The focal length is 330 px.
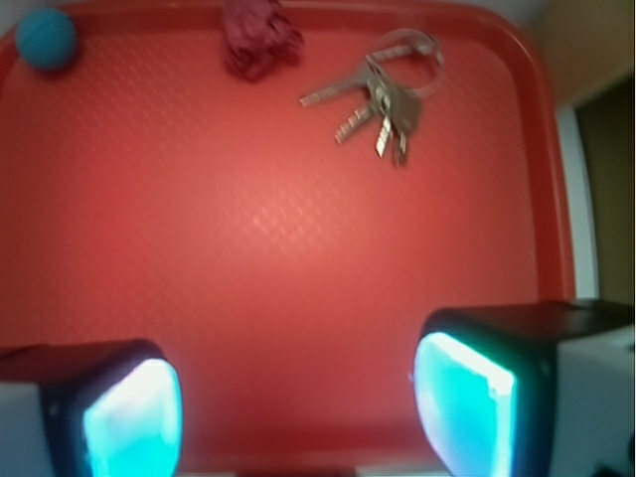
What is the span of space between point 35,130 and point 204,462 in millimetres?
253

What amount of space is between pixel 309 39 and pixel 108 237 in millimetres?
194

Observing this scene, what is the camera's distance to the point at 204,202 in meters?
0.215

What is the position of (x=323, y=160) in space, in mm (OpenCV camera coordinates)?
(14, -56, 221)

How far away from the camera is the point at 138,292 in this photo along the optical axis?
208 millimetres

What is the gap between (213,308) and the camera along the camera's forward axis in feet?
0.685

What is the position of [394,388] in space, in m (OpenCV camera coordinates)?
(0.059, 0.094, 0.209)

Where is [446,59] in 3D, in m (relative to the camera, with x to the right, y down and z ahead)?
(0.105, -0.134, 0.230)

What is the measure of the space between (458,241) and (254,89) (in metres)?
0.174

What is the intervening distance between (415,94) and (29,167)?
27.5 cm

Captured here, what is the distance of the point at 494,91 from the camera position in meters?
0.229

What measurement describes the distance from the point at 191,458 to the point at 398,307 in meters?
0.163

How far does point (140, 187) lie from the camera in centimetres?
21.5

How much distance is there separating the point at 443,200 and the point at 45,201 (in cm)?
27.2

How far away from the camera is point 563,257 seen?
20.3cm

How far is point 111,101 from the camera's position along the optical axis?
0.721 ft

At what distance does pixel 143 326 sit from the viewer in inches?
8.11

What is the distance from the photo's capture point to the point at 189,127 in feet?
0.721
